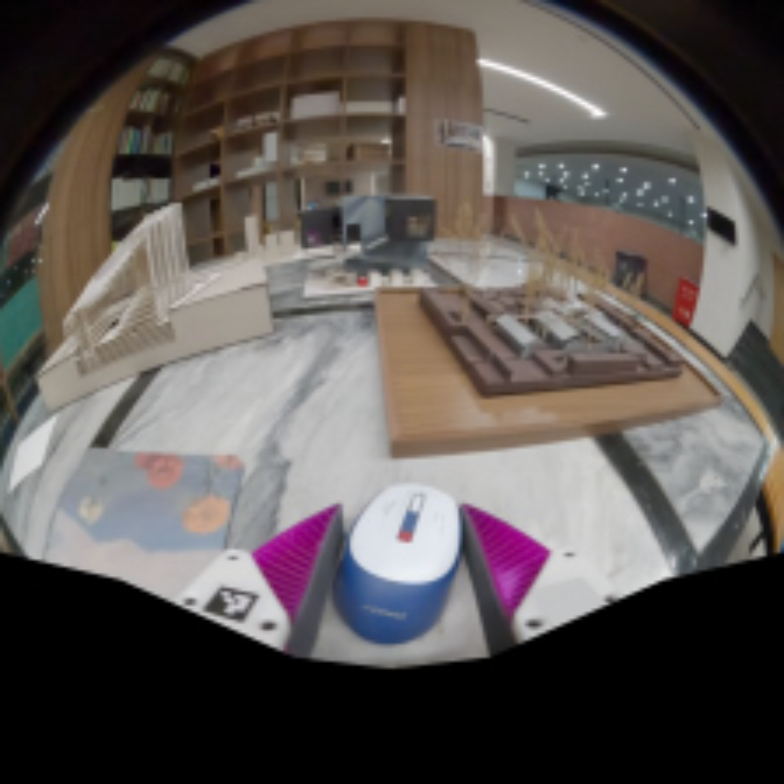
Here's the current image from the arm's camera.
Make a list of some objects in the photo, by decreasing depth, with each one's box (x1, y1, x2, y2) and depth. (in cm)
- computer monitor: [301, 206, 343, 248]; 63.6 cm
- computer monitor: [385, 196, 434, 242]; 54.3 cm
- brown architectural model: [420, 273, 682, 396]; 34.8 cm
- wooden board: [374, 290, 721, 458]; 29.5 cm

